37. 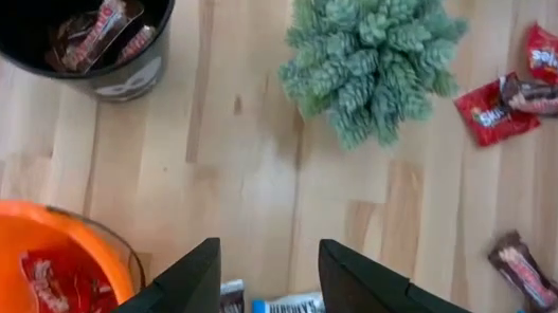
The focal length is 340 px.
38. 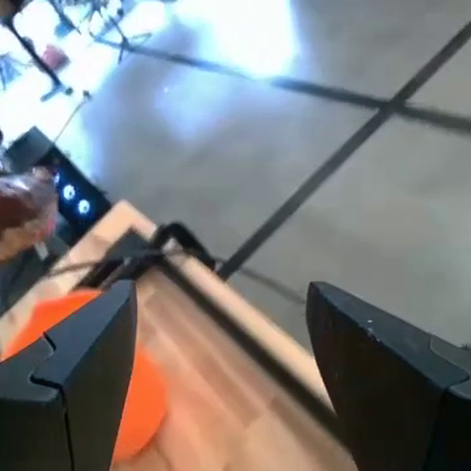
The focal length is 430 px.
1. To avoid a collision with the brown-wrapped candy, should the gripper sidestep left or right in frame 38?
right
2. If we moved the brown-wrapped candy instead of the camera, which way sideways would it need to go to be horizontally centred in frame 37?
left
